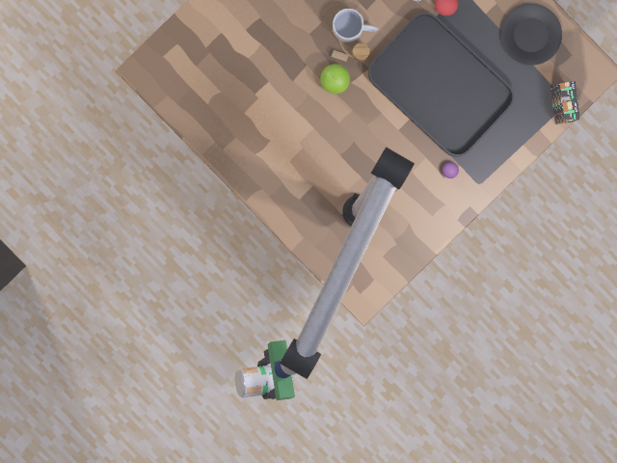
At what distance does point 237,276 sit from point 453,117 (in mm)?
930

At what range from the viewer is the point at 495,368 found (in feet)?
18.098

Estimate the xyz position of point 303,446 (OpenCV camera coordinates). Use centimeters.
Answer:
(-1.4, 58.6, 551.8)

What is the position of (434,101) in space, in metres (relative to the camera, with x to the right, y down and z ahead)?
(0.303, -0.313, 4.873)

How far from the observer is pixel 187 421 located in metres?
5.517

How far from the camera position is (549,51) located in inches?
191.50

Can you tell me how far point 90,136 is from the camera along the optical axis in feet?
18.084

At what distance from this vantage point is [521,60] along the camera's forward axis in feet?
15.953

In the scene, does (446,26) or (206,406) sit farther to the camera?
(206,406)

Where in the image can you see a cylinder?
[361, 52]

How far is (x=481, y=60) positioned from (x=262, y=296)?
41.23 inches

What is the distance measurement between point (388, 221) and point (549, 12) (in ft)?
2.078

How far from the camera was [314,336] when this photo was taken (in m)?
4.294

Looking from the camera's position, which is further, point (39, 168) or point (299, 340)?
point (39, 168)

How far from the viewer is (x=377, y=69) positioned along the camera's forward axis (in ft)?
15.987

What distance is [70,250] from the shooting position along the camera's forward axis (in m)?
5.514

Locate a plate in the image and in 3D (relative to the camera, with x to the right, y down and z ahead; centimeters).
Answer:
[531,34], at (53.8, -47.5, 487.1)

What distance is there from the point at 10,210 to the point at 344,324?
3.163ft
